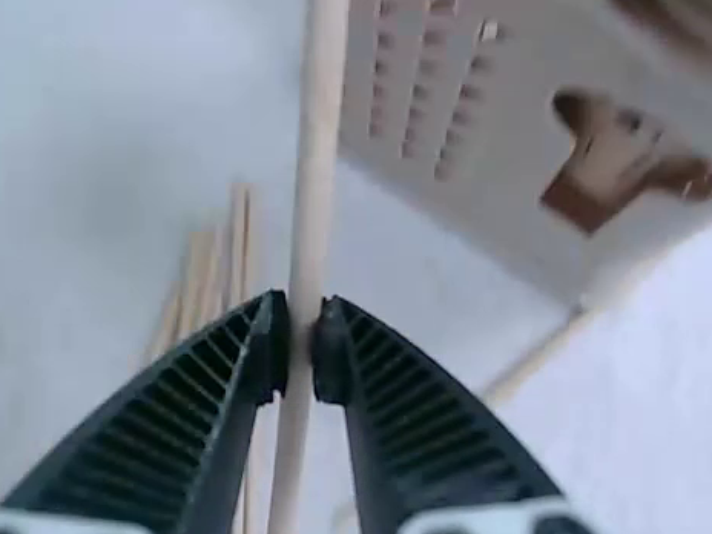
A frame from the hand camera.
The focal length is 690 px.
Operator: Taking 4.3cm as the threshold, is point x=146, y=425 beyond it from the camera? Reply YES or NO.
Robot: YES.
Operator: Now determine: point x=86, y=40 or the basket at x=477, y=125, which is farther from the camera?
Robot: Point x=86, y=40.
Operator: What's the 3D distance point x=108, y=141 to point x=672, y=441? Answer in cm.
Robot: 27.7cm.
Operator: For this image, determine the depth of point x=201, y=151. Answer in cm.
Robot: 31.6cm.
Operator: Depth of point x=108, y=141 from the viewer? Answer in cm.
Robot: 31.7cm.
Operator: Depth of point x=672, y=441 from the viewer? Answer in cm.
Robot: 28.9cm.
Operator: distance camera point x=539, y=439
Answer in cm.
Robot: 28.8cm.
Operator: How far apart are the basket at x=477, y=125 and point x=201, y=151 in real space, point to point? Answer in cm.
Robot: 15.0cm.
